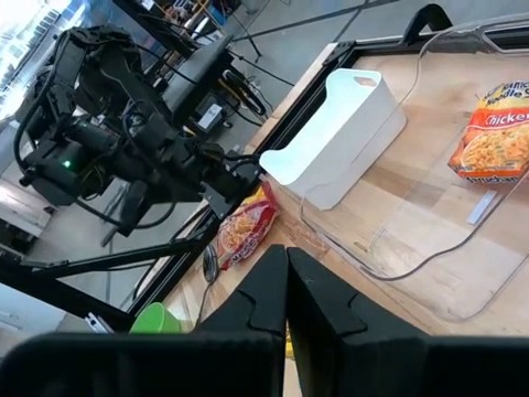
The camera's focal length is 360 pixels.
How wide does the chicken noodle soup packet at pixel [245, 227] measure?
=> 6.5 centimeters.
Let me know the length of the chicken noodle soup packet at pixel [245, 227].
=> 13.6 centimeters.
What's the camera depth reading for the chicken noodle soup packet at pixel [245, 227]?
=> 58.1 centimeters.
